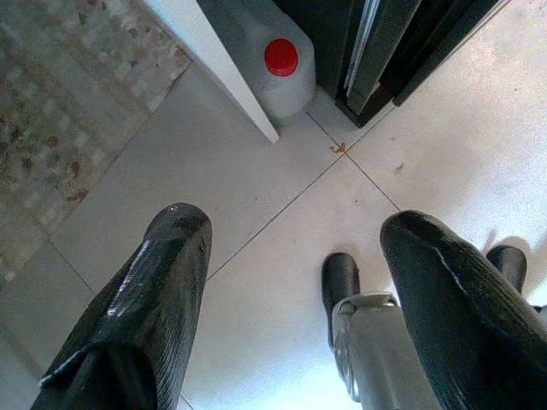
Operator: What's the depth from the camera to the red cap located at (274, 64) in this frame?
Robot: about 45.3 cm
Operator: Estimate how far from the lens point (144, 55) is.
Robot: about 70.8 cm
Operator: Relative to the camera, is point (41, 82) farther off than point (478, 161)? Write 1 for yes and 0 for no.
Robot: 1
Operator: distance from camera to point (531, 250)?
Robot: about 61.4 cm
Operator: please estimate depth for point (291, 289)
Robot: about 66.7 cm
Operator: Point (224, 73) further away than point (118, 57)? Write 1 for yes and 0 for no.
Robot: 0
